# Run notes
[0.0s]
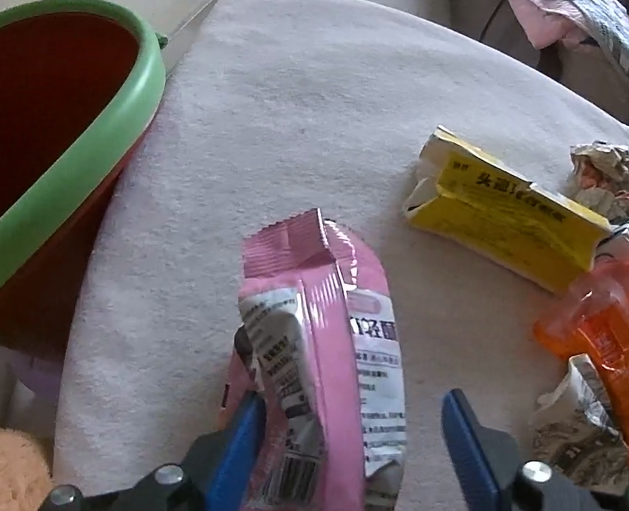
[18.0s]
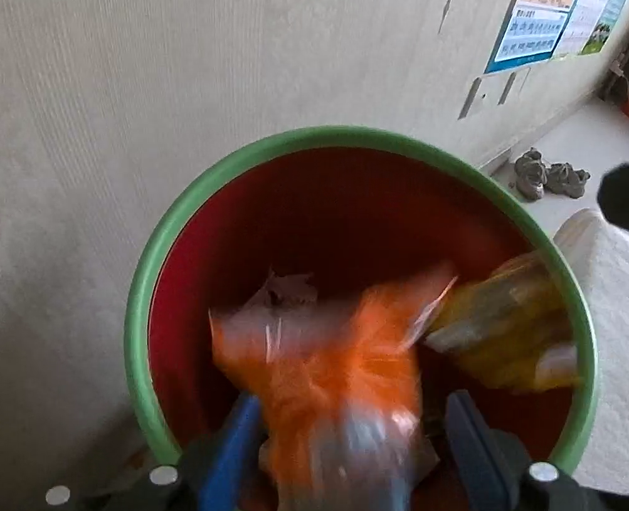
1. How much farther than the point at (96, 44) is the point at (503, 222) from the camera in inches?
about 2.1 inches
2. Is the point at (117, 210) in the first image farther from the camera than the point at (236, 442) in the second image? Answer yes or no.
yes
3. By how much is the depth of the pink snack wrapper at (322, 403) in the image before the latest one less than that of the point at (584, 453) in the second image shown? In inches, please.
2.3 inches
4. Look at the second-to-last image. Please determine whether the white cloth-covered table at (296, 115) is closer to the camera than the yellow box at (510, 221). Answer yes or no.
no
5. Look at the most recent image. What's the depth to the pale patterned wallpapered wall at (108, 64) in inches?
about 7.8 inches
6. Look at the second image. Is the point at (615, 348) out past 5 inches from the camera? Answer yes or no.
yes
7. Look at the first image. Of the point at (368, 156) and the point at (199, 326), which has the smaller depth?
the point at (199, 326)
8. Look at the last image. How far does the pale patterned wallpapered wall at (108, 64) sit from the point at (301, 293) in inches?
about 8.5 inches
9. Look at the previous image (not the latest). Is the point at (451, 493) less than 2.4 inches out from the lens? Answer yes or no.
no
